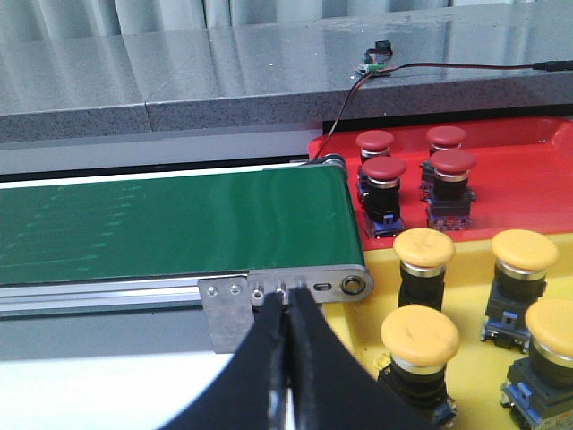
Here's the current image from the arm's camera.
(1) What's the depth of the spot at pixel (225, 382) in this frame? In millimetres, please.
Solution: 73
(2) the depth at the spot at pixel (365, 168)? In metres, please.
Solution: 0.389
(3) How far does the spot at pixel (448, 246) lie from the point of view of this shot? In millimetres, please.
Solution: 281
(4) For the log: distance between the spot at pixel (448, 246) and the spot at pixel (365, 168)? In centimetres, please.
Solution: 12.6
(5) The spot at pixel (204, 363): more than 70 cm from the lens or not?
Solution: No
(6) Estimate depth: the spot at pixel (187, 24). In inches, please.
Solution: 43.3
